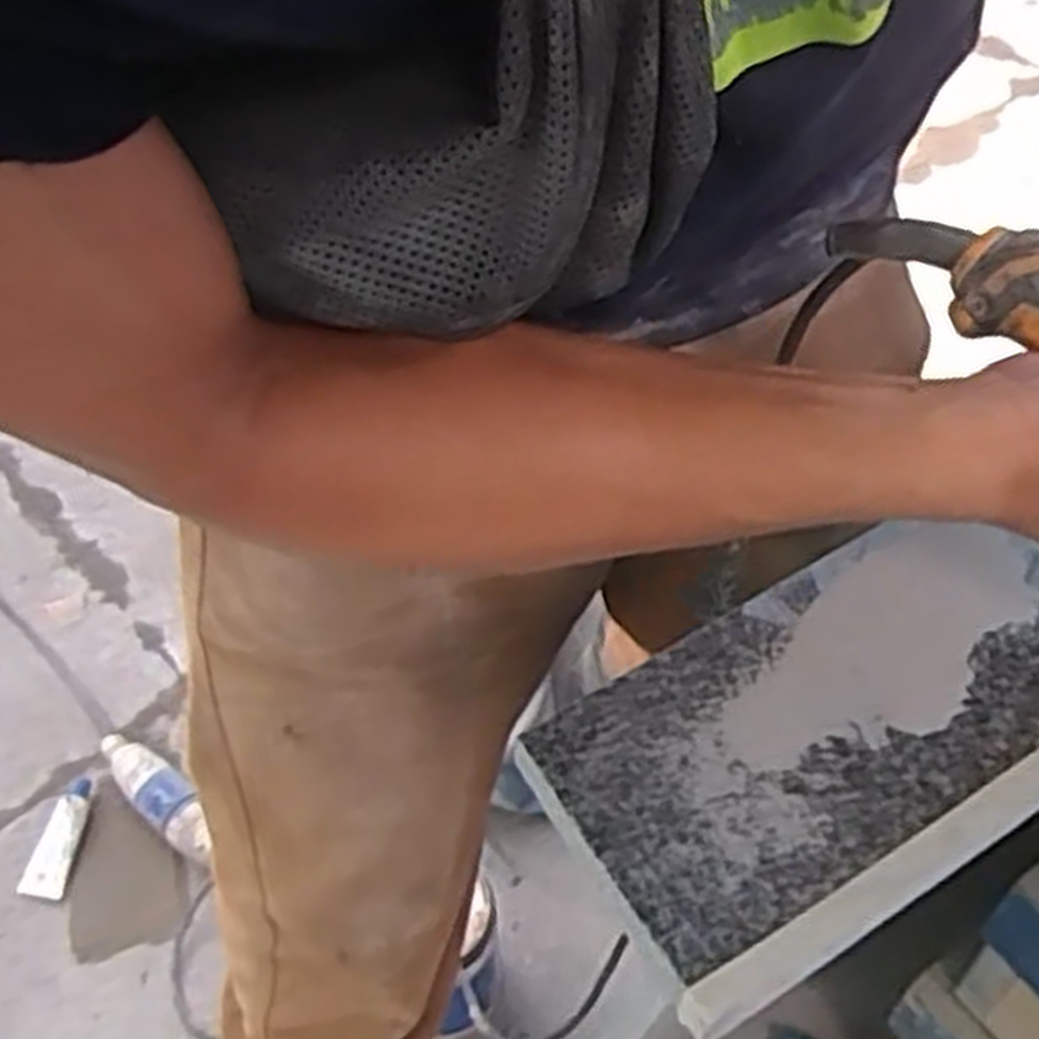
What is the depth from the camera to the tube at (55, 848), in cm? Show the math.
Opposite edges: (79, 777), (38, 901)
Real size across the line of sight ≈ 12.7 cm
Size in the image = sqrt((79 - 38)^2 + (901 - 777)^2) = 131 px
Focal length ≈ 1160 px
Distance = focal length * real size / size in the image = 1160 * 12.7 / 131 = 112.5 cm
